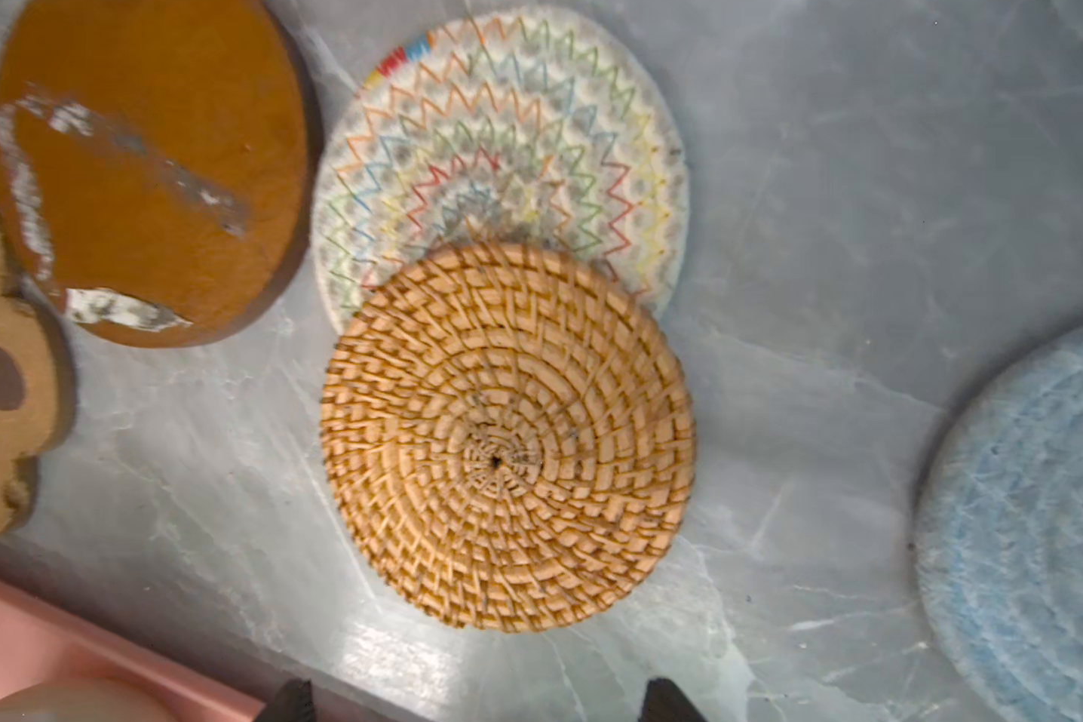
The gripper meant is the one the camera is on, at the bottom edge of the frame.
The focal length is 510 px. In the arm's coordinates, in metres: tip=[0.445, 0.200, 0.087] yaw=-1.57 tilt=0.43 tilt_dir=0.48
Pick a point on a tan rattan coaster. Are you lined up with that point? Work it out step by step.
Tan rattan coaster: at (511, 425)
Going straight down, the gripper lands at: (521, 579)
Gap right in the image ≈ -0.002 m
Gap up in the image ≈ 0.044 m
Image right, in the arm's axes = (cos(yaw), sin(yaw)) = (cos(-1.57), sin(-1.57)) = (0.001, -1.000)
Image up, in the arm's axes = (-sin(yaw), cos(yaw)) = (1.000, 0.001)
Move = gap right × image right + gap up × image up = -0.002 × (0.001, -1.000) + 0.044 × (1.000, 0.001) = (0.044, 0.002) m
New position = tip + move = (0.445, 0.200) + (0.044, 0.002) = (0.489, 0.202) m
Distance to move = √(0.044² + 0.002²) = 0.044 m
Lined up (within 0.02 m)? 0.044 ≥ 0.02, so no
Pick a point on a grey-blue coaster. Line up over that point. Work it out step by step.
Grey-blue coaster: at (1074, 500)
Going straight down, the gripper lands at: (521, 579)
Gap right in the image ≈ 0.135 m
Gap up in the image ≈ 0.029 m
Image right, in the arm's axes = (cos(yaw), sin(yaw)) = (cos(-1.57), sin(-1.57)) = (0.001, -1.000)
Image up, in the arm's axes = (-sin(yaw), cos(yaw)) = (1.000, 0.001)
Move = gap right × image right + gap up × image up = 0.135 × (0.001, -1.000) + 0.029 × (1.000, 0.001) = (0.029, -0.135) m
New position = tip + move = (0.445, 0.200) + (0.029, -0.135) = (0.474, 0.065) m
Distance to move = √(0.029² + (-0.135)²) = 0.138 m
Lined up before the move (within 0.02 m)? 0.138 ≥ 0.02, so no
